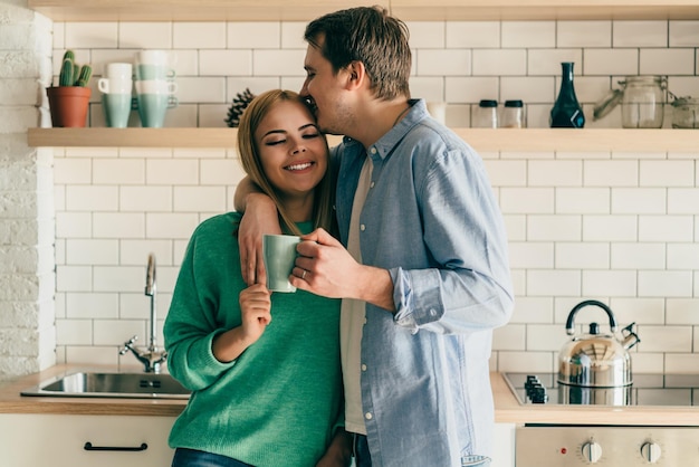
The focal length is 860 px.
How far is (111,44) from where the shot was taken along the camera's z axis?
313cm

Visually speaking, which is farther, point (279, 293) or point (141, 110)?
point (141, 110)

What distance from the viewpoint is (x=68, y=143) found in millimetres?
2891

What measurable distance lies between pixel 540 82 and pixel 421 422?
168 centimetres

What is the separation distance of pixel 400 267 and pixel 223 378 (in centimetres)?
57

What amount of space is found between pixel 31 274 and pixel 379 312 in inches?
65.4

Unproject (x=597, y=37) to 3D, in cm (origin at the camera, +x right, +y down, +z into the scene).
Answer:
(88, -70, 307)

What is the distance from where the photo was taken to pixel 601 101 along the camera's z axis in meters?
3.05

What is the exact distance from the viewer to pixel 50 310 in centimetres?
312

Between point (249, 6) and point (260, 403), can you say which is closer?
point (260, 403)

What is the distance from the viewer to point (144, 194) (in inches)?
123

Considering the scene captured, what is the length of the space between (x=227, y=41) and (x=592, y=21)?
1.30 metres

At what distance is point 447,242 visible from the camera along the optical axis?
1719 mm

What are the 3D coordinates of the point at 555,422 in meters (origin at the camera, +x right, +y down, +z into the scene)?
(0.59, 0.54, 2.45)

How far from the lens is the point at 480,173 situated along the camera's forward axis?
5.82ft

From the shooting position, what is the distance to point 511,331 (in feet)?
10.2

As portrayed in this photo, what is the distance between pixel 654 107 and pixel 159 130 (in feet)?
5.43

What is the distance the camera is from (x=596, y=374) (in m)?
2.72

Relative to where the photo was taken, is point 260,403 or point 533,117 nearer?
point 260,403

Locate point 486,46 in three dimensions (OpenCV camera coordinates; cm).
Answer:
(49, -67, 308)

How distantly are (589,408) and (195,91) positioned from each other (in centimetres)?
173
